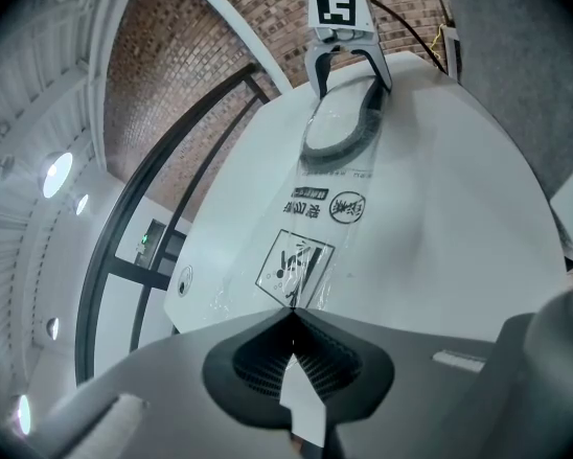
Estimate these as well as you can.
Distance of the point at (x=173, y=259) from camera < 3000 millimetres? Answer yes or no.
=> no
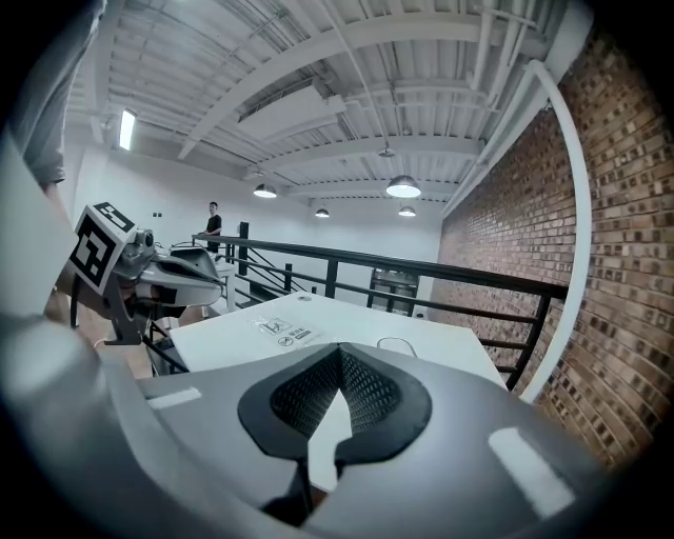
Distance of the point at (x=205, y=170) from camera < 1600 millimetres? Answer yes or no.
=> no
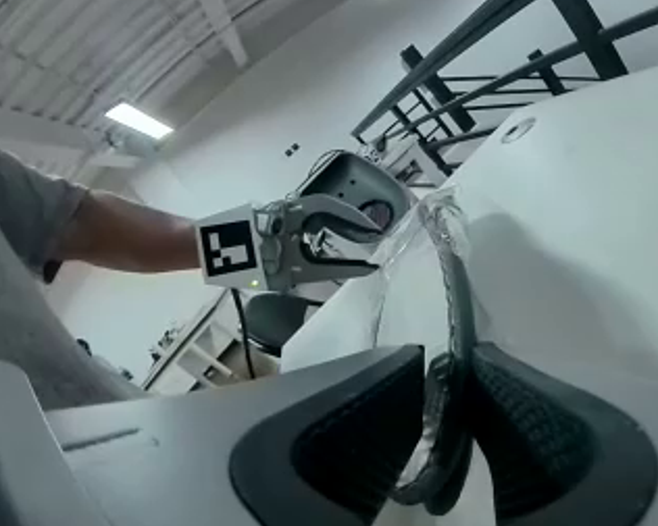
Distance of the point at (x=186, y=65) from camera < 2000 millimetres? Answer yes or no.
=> no
